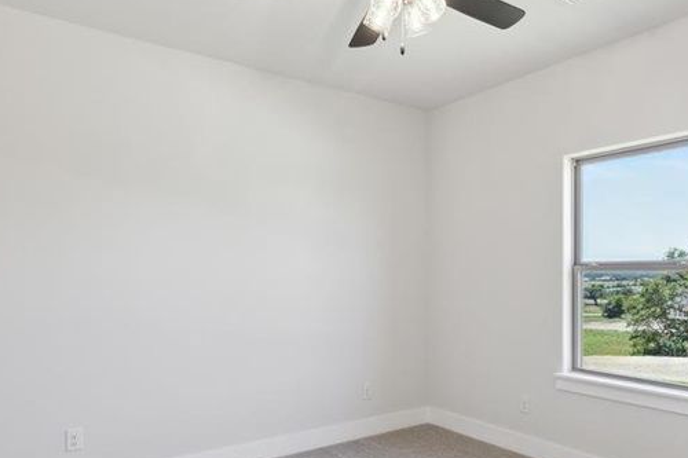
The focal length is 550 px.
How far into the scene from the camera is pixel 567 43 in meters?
3.32

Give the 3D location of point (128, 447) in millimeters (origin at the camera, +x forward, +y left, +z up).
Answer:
(3306, 1266, -1313)

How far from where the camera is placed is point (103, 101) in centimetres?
342

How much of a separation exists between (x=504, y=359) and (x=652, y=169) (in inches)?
64.4

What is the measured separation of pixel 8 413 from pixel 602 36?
153 inches

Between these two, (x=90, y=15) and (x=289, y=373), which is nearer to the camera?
(x=90, y=15)

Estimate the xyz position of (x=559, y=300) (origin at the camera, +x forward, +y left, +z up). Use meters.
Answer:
(3.53, -1.45, -0.48)

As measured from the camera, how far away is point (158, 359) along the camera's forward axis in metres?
3.44

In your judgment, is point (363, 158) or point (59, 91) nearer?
point (59, 91)

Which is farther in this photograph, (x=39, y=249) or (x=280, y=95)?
(x=280, y=95)

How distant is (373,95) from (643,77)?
6.53 ft

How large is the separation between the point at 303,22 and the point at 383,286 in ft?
6.81

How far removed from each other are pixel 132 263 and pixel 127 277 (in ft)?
0.29

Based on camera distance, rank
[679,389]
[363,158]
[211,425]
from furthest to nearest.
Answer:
[363,158] > [211,425] > [679,389]

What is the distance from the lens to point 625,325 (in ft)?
10.7

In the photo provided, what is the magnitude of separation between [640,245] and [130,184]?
10.2ft

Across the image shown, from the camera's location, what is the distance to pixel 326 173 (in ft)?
13.9

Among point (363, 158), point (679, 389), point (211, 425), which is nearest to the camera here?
point (679, 389)

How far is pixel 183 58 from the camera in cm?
369

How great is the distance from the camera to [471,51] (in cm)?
349

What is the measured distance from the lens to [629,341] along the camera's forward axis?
3.24m

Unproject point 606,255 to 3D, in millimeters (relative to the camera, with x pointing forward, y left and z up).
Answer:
(3412, -1712, -172)

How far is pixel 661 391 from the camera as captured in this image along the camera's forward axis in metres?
2.85
